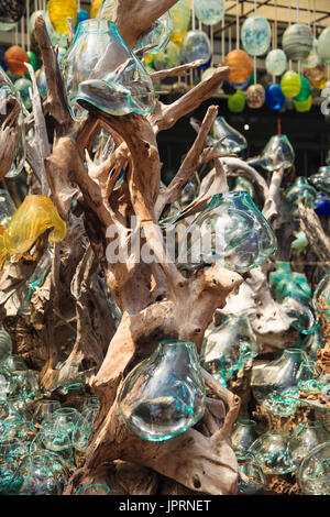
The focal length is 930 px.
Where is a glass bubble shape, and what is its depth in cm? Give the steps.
Pixel: (164, 393)
Edges: (140, 437), (190, 342)
Size in the image = √((190 − 140)² + (437 − 342)²) = 107 px
Actual size ≈ 21.8 cm
Depth = focal length × actual size / size in the image = 930 × 21.8 / 107 = 189.5 cm
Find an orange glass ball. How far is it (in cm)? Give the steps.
Pixel: (239, 66)
Edges: (237, 51), (241, 81)
Size in the image = √((241 − 237)² + (81 − 51)²) = 30 px
Actual size ≈ 14.2 cm
Depth = focal length × actual size / size in the image = 930 × 14.2 / 30 = 440.2 cm
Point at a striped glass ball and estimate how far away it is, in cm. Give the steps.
Pixel: (297, 42)
Edges: (294, 59), (300, 24)
Size in the image = √((300 − 294)² + (59 − 24)²) = 36 px
Actual size ≈ 15.6 cm
Depth = focal length × actual size / size in the image = 930 × 15.6 / 36 = 403.0 cm
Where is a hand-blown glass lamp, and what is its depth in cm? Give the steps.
Pixel: (105, 73)
Edges: (76, 33), (136, 112)
Size in the image = √((136 − 76)² + (112 − 33)²) = 99 px
Actual size ≈ 20.1 cm
Depth = focal length × actual size / size in the image = 930 × 20.1 / 99 = 188.8 cm
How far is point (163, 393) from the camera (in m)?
1.876
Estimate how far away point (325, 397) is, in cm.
236.9
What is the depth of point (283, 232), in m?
3.787
